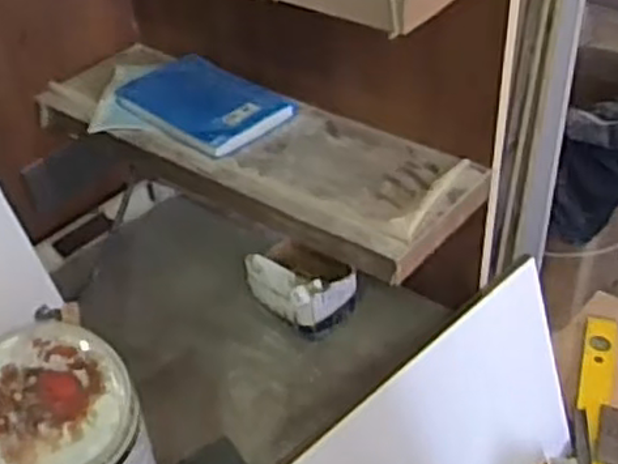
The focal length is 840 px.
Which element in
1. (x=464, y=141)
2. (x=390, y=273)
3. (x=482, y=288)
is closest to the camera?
(x=390, y=273)

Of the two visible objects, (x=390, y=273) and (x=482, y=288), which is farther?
(x=482, y=288)

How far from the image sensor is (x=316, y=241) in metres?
0.943

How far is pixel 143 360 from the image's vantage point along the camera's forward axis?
45.22 inches

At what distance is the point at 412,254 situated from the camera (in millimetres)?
900

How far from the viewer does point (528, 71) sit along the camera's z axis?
1312 mm

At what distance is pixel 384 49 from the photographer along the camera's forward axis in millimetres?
1036

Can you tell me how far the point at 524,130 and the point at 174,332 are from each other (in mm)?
658

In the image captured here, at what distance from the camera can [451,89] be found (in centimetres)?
98.5

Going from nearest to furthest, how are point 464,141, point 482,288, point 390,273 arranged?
point 390,273 → point 464,141 → point 482,288

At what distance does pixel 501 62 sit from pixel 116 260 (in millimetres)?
657

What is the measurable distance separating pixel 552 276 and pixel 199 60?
121.8 cm

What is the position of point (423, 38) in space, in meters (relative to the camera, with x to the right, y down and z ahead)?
(0.133, -0.224, 0.981)

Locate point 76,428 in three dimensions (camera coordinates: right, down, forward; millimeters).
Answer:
(-219, 185, 787)

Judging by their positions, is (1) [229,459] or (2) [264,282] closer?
(1) [229,459]

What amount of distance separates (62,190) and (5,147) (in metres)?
0.104

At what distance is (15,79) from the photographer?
119.2 centimetres

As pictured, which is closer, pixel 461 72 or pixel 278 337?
pixel 461 72

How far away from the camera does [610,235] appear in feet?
6.458

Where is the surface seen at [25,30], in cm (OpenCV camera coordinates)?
(-39.4, -27.9, 117.5)

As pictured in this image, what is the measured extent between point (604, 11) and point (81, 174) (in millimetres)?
1526

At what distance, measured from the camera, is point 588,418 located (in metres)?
1.310

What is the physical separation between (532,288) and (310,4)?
1.904 ft
